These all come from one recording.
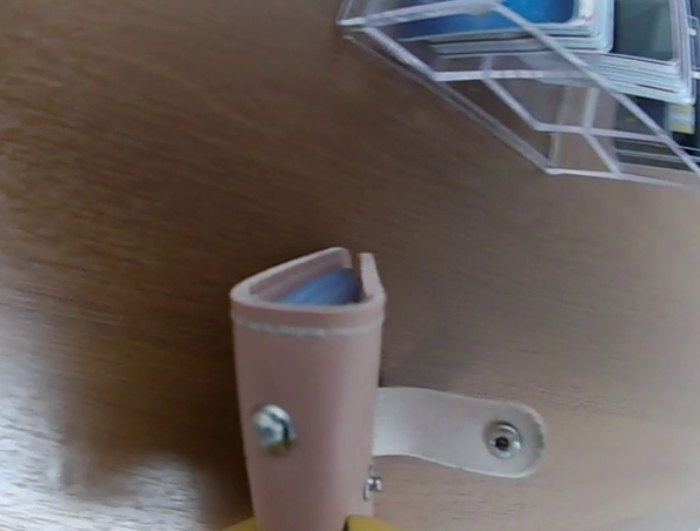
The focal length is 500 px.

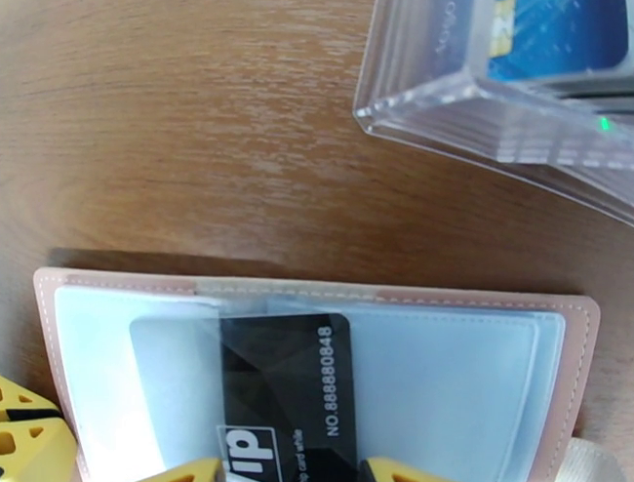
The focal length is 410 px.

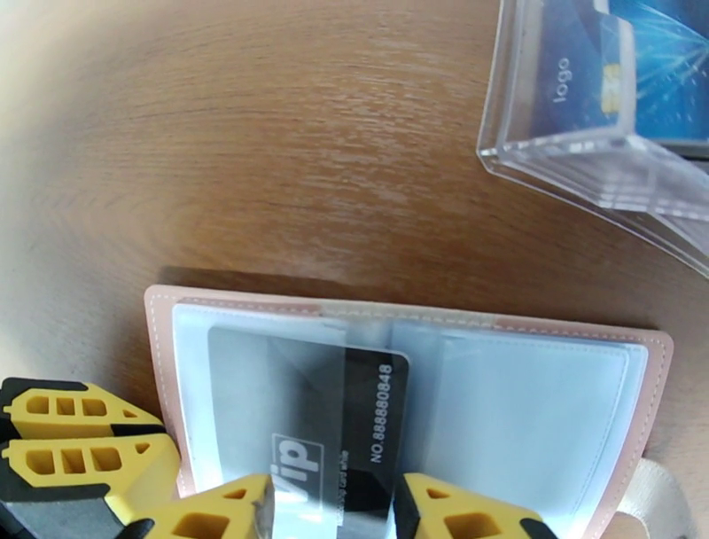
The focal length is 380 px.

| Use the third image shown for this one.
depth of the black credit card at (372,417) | 3.6 inches. |
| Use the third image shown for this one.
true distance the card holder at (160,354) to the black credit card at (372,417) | 2.8 inches. |
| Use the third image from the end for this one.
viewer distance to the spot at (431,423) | 4.9 inches. |
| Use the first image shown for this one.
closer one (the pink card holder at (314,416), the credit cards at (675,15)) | The pink card holder. |
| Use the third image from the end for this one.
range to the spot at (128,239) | 4.3 inches. |
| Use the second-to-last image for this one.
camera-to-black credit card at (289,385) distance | 3.6 inches. |
